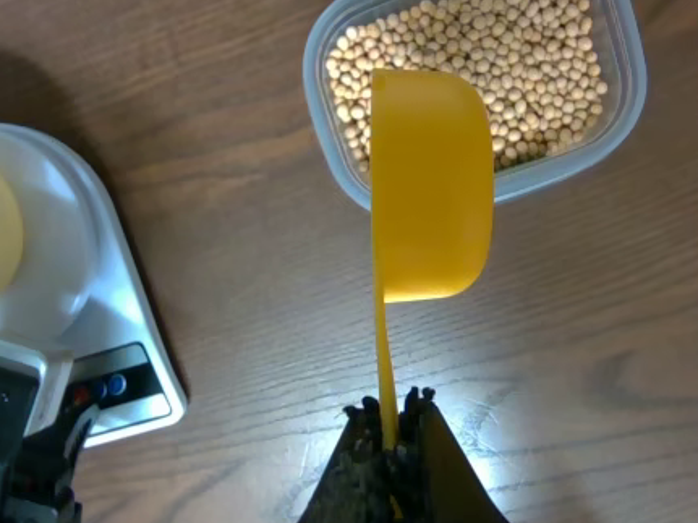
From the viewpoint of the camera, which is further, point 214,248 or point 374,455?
point 214,248

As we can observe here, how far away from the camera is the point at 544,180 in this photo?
25.2 centimetres

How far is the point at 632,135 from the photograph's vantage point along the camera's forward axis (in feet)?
1.018

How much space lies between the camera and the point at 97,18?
346mm

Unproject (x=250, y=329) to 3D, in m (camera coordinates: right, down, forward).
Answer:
(-0.066, 0.046, 0.358)

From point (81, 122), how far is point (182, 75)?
0.075 meters

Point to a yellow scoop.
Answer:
(433, 175)

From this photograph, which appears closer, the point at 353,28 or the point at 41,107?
the point at 353,28

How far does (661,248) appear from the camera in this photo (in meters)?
0.316

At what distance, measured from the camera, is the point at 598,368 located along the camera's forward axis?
0.330 metres

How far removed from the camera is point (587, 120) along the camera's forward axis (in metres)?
0.267

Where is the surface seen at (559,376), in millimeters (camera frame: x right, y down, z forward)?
(137, 75, 334)

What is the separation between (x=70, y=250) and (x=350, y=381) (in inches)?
7.57

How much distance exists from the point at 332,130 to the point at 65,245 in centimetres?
18.3

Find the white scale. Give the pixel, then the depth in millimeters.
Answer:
(63, 217), 325 millimeters

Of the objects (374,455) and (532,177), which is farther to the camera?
(532,177)

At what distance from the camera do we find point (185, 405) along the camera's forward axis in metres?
0.360

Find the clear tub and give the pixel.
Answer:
(604, 128)

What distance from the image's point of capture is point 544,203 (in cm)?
32.2

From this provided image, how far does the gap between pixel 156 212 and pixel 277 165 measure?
0.289 ft
